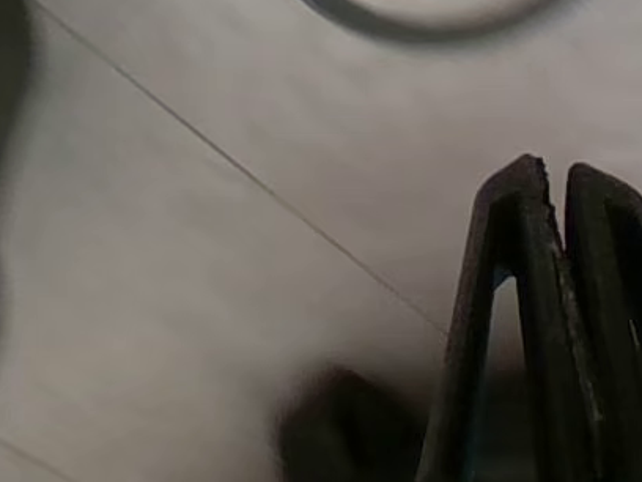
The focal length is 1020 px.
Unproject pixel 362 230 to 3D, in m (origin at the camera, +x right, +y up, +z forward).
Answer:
(0.031, 0.007, 0.741)

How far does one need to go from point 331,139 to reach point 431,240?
0.11 metres

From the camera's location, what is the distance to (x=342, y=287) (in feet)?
2.52

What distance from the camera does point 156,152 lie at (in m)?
0.70

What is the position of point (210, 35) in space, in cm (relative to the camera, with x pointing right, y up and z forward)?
(-6.9, 13.1, 66.3)

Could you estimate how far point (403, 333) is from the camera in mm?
793

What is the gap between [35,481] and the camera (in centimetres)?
85.9

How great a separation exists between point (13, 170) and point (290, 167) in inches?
7.12

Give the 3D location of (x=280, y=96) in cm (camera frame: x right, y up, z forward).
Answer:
(-2.5, 9.5, 68.2)

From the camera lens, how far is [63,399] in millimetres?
814

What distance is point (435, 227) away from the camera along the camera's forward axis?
74.4cm

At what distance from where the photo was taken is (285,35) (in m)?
0.66

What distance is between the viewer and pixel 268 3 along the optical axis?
65.1 cm

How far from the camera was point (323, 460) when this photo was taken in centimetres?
70.1
